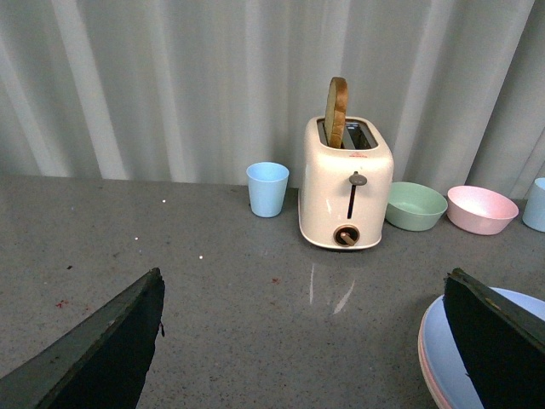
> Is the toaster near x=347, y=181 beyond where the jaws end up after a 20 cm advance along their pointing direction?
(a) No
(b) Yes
(b) Yes
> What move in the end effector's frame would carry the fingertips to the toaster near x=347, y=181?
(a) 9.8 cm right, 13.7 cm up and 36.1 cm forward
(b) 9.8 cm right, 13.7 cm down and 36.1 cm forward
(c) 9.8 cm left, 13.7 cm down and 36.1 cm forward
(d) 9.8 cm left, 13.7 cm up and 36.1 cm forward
(b) 9.8 cm right, 13.7 cm down and 36.1 cm forward
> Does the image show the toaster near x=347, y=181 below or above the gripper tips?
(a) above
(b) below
(a) above
